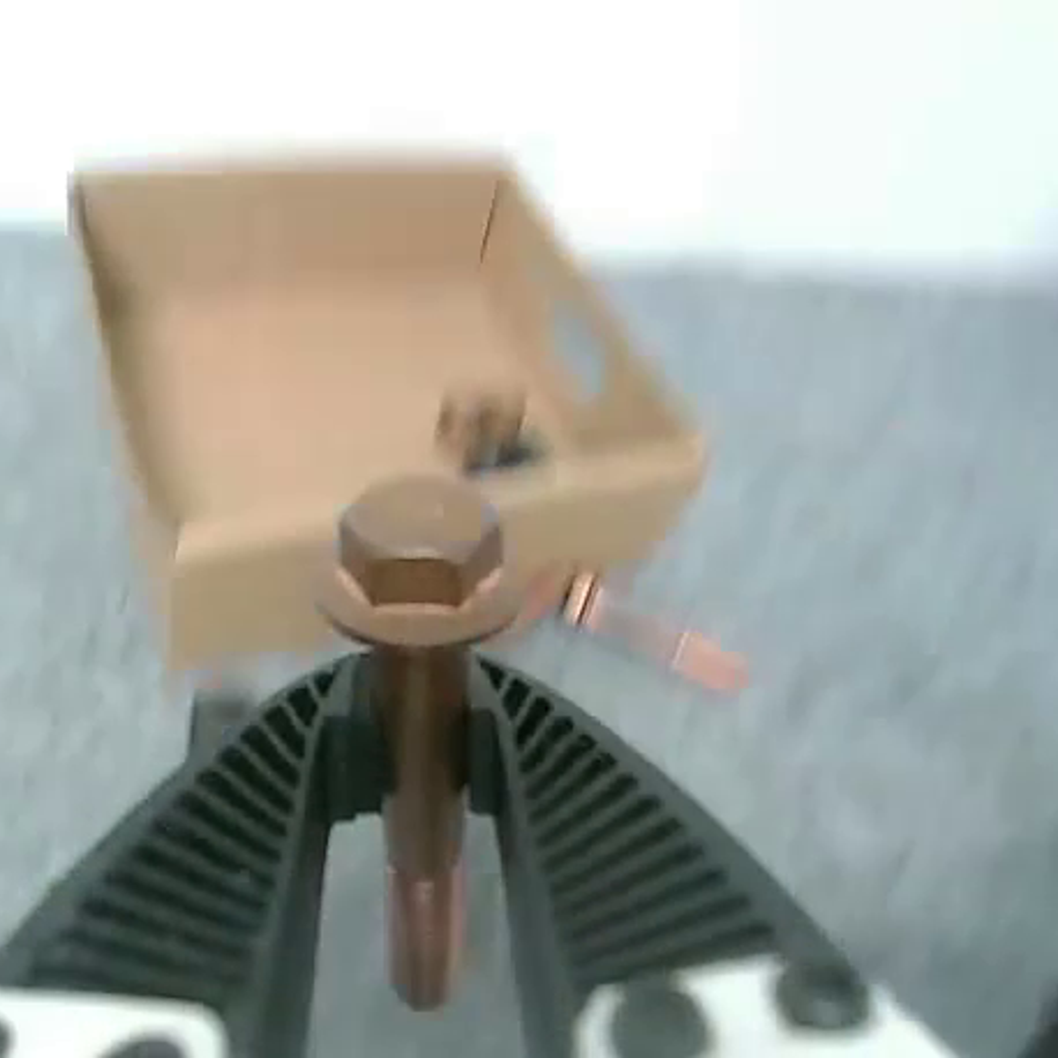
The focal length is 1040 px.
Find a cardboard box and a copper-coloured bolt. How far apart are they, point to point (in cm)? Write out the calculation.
Cardboard box: pixel (292, 313), depth ≈ 46.9 cm
Copper-coloured bolt: pixel (416, 590), depth ≈ 10.3 cm
Difference across the image ≈ 12.3 cm
Depth difference = 46.9 − 10.3 = 36.6 cm
Distance = √(difference across the image² + depth difference²) = √(12.3² + 36.6²) = 38.6 cm
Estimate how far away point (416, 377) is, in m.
0.462
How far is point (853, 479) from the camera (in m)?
0.491
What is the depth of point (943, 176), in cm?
57.0
